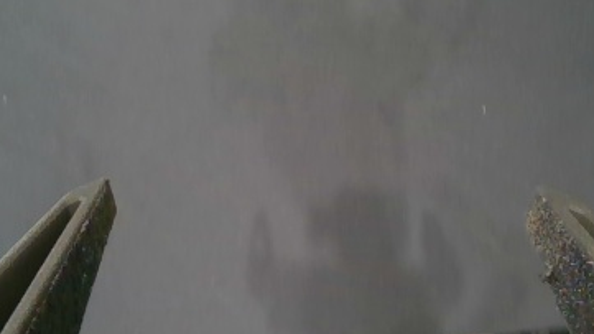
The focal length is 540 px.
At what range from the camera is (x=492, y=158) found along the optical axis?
33.4 centimetres

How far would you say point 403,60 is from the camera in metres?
0.341

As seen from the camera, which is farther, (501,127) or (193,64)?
(193,64)

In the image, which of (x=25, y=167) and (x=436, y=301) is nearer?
(x=436, y=301)

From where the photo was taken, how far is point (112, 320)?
1.193 ft

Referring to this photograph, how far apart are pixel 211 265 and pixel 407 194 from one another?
137 mm

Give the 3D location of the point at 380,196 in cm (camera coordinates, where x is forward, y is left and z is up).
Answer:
(34.2, -5.3, -1.9)

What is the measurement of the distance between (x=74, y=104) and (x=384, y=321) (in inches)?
10.02

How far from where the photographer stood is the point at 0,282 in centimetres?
8.6

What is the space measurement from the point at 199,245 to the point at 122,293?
0.067 meters

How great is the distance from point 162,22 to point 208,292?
182 mm

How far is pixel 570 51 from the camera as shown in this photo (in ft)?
1.082

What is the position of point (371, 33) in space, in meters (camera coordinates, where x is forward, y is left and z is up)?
(0.343, -0.046, 0.082)

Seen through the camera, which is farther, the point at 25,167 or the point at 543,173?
the point at 25,167

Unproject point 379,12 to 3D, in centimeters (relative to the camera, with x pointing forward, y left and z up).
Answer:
(34.3, -5.1, 9.5)

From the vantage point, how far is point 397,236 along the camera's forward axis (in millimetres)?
341

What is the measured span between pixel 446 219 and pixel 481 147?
0.161ft

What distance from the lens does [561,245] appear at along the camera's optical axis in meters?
0.112

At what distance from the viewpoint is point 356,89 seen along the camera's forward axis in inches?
13.54

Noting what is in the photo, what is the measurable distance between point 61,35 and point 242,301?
0.719 ft

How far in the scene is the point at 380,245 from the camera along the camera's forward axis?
0.342m
